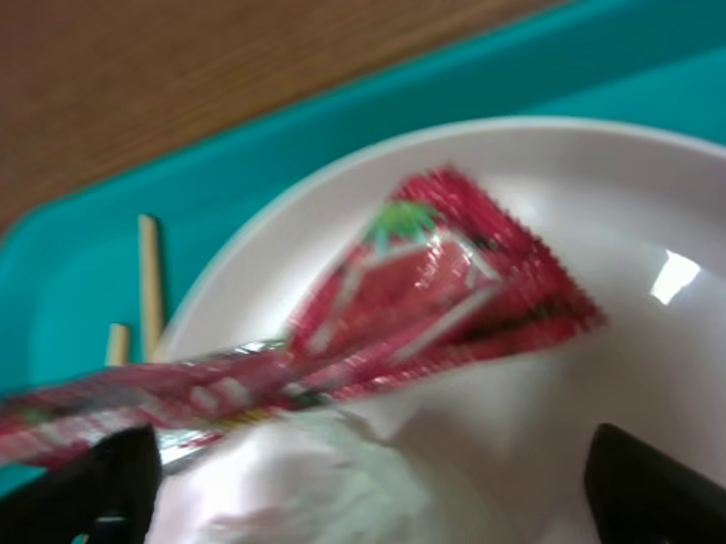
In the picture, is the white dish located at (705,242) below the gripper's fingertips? no
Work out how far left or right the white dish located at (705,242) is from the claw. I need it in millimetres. 65mm to the right
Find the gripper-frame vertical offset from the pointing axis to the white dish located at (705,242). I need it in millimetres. 37mm up
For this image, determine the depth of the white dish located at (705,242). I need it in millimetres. 94mm
